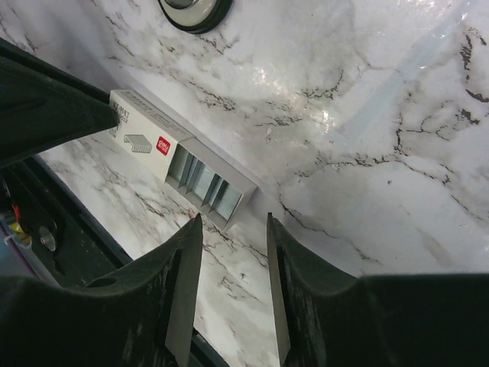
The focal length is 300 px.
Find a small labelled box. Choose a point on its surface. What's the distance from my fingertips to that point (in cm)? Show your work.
Where the fingertips would meet: pixel (234, 224), depth ≈ 14.9 cm
Small labelled box: pixel (150, 135), depth ≈ 16.8 cm
Forward = object depth - fingertip depth = 16.8 - 14.9 = 1.9 cm
Right of the fingertips ≈ -4.8 cm
Down from the fingertips ≈ -4.7 cm
Distance = √(forward² + right² + down²) = √(1.9² + (-4.8)² + (-4.7)²) = 7.0 cm
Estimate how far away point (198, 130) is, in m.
0.170
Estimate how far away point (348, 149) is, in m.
0.129
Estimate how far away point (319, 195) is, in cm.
14.3
